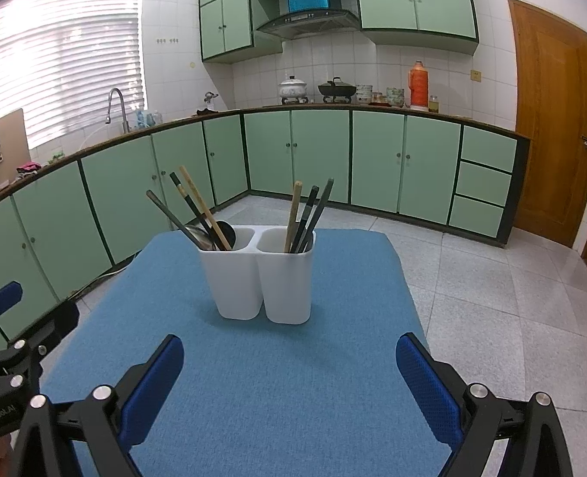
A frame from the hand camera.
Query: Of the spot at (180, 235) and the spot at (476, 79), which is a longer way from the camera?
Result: the spot at (476, 79)
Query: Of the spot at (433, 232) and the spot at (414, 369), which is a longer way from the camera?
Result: the spot at (433, 232)
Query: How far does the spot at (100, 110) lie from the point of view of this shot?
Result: around 1.42 m
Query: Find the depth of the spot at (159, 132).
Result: around 1.43 m
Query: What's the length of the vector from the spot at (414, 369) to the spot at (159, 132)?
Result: around 1.77 m
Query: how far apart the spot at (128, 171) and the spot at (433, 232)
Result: around 1.97 m
